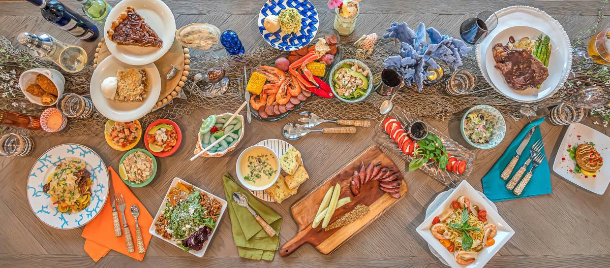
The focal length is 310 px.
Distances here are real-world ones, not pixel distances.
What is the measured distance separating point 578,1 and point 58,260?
4170mm

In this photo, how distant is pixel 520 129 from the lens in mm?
2238

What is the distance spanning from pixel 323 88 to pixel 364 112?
34 cm

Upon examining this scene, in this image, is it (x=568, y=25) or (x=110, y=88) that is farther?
(x=568, y=25)

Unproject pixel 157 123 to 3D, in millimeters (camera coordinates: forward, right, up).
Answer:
(2137, -1006, 75)

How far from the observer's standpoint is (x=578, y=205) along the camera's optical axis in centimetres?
220

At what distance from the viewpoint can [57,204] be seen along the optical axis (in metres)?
2.11

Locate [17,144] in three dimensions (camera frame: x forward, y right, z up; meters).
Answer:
(2.18, -2.01, -0.08)

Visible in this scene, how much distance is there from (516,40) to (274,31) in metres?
1.65

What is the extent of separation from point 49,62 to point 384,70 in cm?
234

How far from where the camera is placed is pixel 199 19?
2318 millimetres

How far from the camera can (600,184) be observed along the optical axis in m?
2.15

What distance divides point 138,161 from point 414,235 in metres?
1.96

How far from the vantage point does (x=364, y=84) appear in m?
2.10

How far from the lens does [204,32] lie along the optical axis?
6.88ft

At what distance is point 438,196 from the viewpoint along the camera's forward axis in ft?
6.98

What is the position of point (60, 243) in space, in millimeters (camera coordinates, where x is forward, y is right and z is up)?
(2170, -1695, -760)

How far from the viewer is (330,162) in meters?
2.21

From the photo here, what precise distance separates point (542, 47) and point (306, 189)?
6.08 feet
